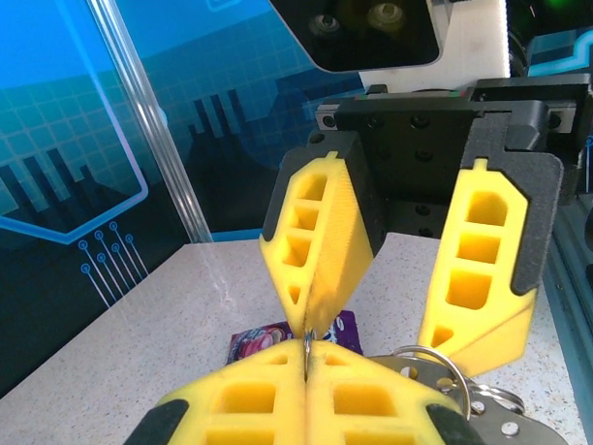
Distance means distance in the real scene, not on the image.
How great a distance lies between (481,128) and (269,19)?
641 millimetres

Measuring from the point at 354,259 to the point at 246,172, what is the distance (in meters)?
0.697

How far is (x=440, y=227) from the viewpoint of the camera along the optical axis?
161mm

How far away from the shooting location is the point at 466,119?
120 mm

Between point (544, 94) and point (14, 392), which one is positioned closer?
point (544, 94)

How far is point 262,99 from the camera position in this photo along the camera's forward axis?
73.0cm

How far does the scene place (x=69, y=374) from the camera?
54.9 cm

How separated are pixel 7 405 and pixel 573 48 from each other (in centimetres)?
92.9

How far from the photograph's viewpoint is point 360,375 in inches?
2.86

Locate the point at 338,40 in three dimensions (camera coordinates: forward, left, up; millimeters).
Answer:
(109, -12, 53)

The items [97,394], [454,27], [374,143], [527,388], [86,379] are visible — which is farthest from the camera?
[86,379]

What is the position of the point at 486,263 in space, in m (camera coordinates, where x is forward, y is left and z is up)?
(0.104, -0.053, -0.011)

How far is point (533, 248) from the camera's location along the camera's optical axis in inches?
3.68

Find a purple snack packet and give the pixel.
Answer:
[267,339]

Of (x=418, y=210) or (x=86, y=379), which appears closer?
(x=418, y=210)

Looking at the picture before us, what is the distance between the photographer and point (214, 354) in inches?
19.57

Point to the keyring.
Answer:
(308,341)

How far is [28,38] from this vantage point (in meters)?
0.635

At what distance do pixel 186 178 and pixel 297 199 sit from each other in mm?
794
